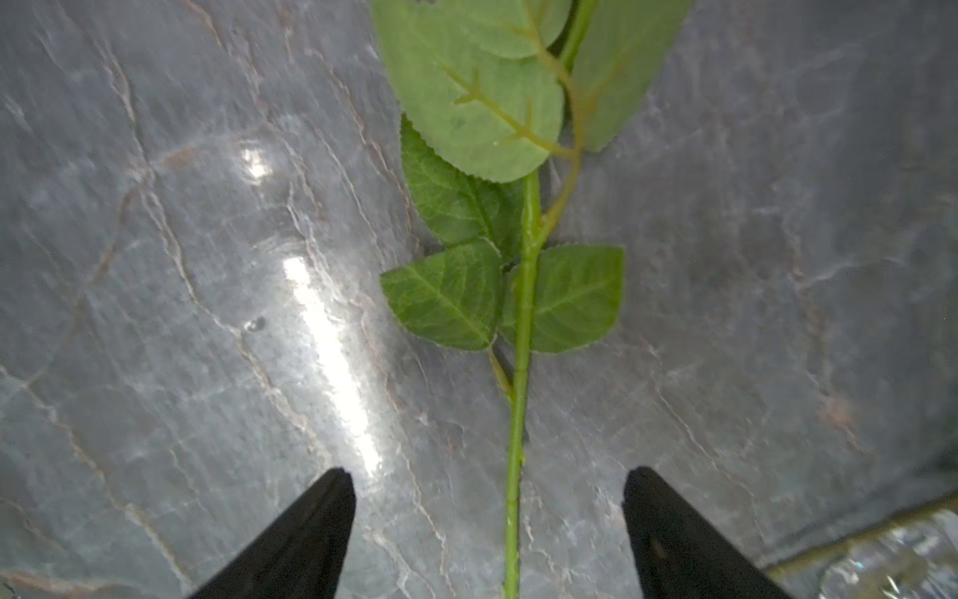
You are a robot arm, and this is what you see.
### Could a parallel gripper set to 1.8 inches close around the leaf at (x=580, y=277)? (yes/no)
yes

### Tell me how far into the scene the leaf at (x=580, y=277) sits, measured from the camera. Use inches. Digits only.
4.3

